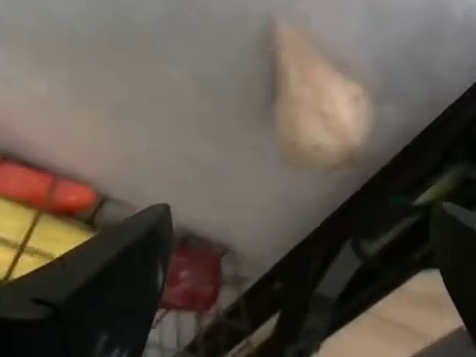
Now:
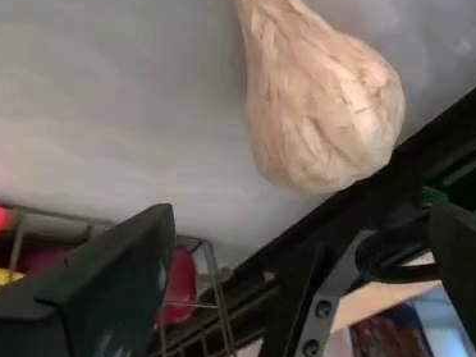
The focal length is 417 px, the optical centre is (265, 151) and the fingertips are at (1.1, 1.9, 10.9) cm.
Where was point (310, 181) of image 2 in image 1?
[313, 148]
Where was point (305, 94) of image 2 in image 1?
[311, 97]
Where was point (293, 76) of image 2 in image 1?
[306, 88]
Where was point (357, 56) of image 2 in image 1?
[344, 81]
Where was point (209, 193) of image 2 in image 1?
[242, 199]
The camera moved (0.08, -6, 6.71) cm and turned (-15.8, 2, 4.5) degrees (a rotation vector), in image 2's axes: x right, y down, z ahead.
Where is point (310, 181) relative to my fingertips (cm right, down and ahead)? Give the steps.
Match in image 1: (313, 148)
Lens distortion: small
Without the rotation = (313, 148) rotated by (15.8, -2, -4.5) degrees = (295, 27)
Parallax in y = 27 - 181 = -154 px
Pixels from centre = 27 - 151 = -124 px
Depth = (focal length × move down - pixels from centre × move ahead) / parallax = (417 × (-6) - (-124) × 6.71) / (-154) = (-2502 - (-832.04)) / (-154) = -1669.96 / (-154) = 10.8 cm
Right of the camera = (x - centre x) × depth / focal length = (310 - 265) × 10.8 / 417 = 1.2 cm
Down from the camera = (y - centre y) × depth / focal length = (181 - 151) × 10.8 / 417 = 0.8 cm
Offset = (right, down, depth) - fingertips = (1.2, 0.8, 10.8) - (1.1, 1.9, 10.9) = (0.1, -1.1, -0.1) cm
Between the fingers? maybe
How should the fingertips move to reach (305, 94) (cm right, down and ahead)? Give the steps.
Match in image 1: (311, 97)
Lens distortion: small
Without the rotation = (311, 97) rotated by (15.8, -2, -4.5) degrees = (290, -30)
Parallax in y = -30 - 94 = -124 px
Pixels from centre = -30 - 151 = -181 px
Depth = (focal length × move down - pixels from centre × move ahead) / parallax = (417 × (-6) - (-181) × 6.71) / (-124) = (-2502 - (-1214.51)) / (-124) = -1287.49 / (-124) = 10.4 cm
Right of the camera = (x - centre x) × depth / focal length = (305 - 265) × 10.4 / 417 = 1.0 cm
Down from the camera = (y - centre y) × depth / focal length = (94 - 151) × 10.4 / 417 = -1.4 cm
Offset = (right, down, depth) - fingertips = (1.0, -1.4, 10.4) - (1.1, 1.9, 10.9) = (-0.1, -3.3, -0.5) cm
Between the fingers? no
